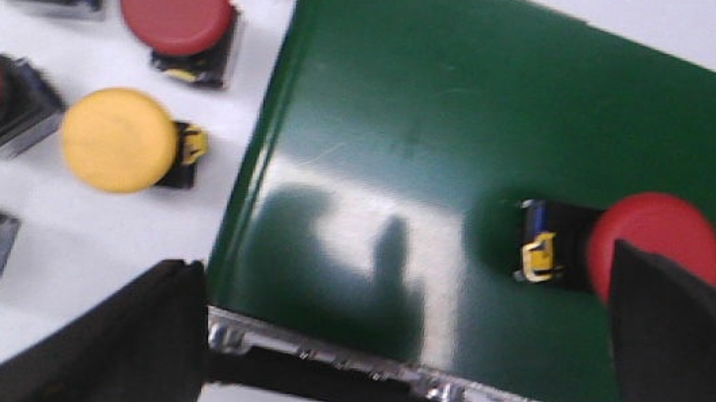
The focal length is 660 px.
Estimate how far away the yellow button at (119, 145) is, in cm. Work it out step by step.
Physical span ≈ 3.6 cm
Edge pixels: (119, 88), (119, 192)
Apparent span = 192 − 88 = 104 px
Depth = focal length × physical span / apparent span = 660 × 3.6 / 104 = 22.8 cm
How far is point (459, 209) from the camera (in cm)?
25.5
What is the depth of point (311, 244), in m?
0.244
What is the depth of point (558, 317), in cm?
25.7
